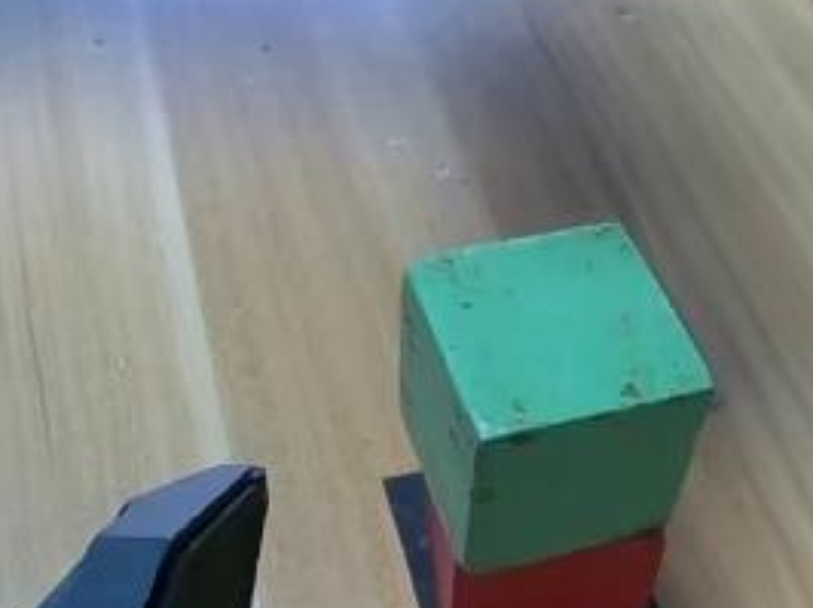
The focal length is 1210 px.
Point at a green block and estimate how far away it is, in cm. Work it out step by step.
Position in the image: (554, 371)
Edge pixels: (517, 238), (594, 546)
Size in the image = sqrt((594 - 517)**2 + (546 - 238)**2) = 317 px
Actual size ~ 5.5 cm
Depth = focal length * actual size / size in the image = 1210 * 5.5 / 317 = 21.0 cm
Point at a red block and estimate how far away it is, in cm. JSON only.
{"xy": [579, 600], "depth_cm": 22.7}
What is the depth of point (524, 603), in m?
0.225
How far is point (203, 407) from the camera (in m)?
0.270
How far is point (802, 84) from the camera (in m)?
0.371
